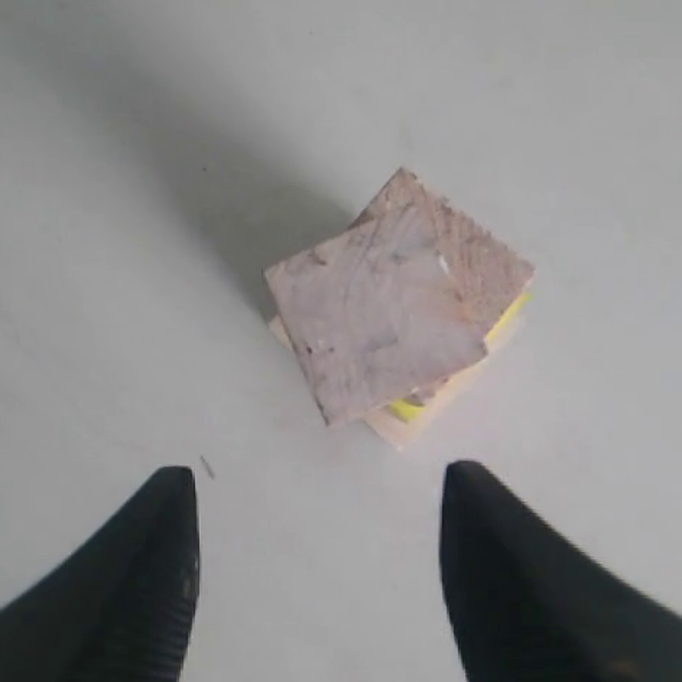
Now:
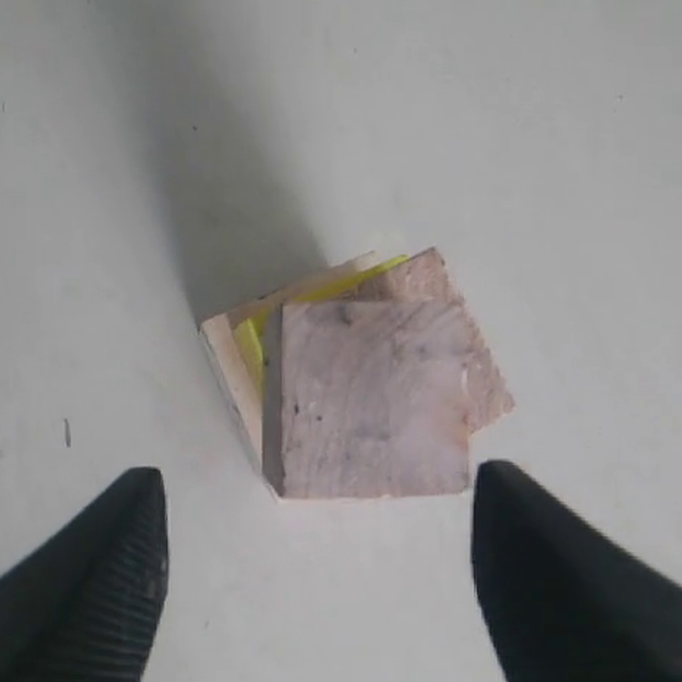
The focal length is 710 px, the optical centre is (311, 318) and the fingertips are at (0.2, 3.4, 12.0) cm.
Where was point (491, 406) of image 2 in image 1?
[513, 280]
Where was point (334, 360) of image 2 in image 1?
[324, 297]
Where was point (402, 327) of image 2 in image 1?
[370, 245]
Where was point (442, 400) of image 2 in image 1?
[432, 290]
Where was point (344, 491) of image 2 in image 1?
[377, 400]
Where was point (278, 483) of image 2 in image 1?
[321, 416]
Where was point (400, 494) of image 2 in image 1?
[427, 382]
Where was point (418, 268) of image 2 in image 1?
[394, 190]
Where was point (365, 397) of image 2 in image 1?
[363, 316]
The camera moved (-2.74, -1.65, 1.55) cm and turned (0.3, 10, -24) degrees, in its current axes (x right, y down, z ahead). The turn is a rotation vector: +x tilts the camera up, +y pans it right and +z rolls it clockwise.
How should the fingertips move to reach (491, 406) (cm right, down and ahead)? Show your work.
In image 1: (513, 280)
Lens distortion: small
With the camera's turn undone = (513, 280) rotated by (-0.3, -10, 24) degrees = (385, 342)
Parallax in x = 385 - 491 = -106 px
Pixels from centre = 385 - 311 = 74 px
Depth = (focal length × move right - pixels from centre × move ahead) / parallax = (710 × (-2.74) - 74 × 1.55) / (-106) = (-1945.4 - 114.7) / (-106) = -2060.1 / (-106) = 19.4 cm
Right of the camera = (x - centre x) × depth / focal length = (491 - 311) × 19.4 / 710 = 4.9 cm
Down from the camera = (y - centre y) × depth / focal length = (406 - 318) × 19.4 / 710 = 2.4 cm
Offset = (right, down, depth) - fingertips = (4.9, 2.4, 19.4) - (0.2, 3.4, 12.0) = (4.7, -1.0, 7.4) cm
Would closing now pinch that exact spot? no
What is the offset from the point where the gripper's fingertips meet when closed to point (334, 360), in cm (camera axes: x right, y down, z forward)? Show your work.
In image 1: (324, 297)
Lens distortion: small
With the camera's turn undone = (324, 297) rotated by (-0.3, -10, 24) degrees = (210, 282)
Parallax in x = 210 - 334 = -124 px
Pixels from centre = 210 - 311 = -101 px
Depth = (focal length × move right - pixels from centre × move ahead) / parallax = (710 × (-2.74) - (-101) × 1.55) / (-124) = (-1945.4 - (-156.55)) / (-124) = -1788.85 / (-124) = 14.4 cm
Right of the camera = (x - centre x) × depth / focal length = (334 - 311) × 14.4 / 710 = 0.5 cm
Down from the camera = (y - centre y) × depth / focal length = (360 - 318) × 14.4 / 710 = 0.9 cm
Offset = (right, down, depth) - fingertips = (0.5, 0.9, 14.4) - (0.2, 3.4, 12.0) = (0.3, -2.5, 2.4) cm
Would closing now pinch that exact spot? no
